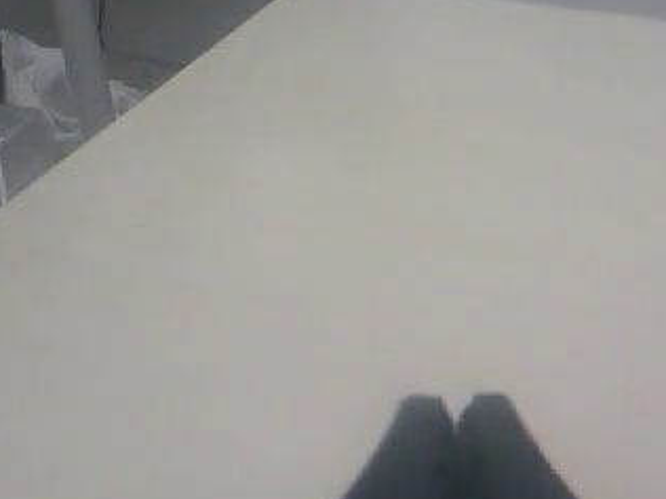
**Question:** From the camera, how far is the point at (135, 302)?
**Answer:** 0.442 m

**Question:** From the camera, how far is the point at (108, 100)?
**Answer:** 1.625 m

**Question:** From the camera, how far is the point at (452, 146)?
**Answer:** 0.531 m

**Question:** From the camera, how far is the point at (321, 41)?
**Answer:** 0.648 m

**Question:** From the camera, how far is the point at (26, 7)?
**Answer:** 2.738 m

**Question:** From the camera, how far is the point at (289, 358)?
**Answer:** 0.406 m

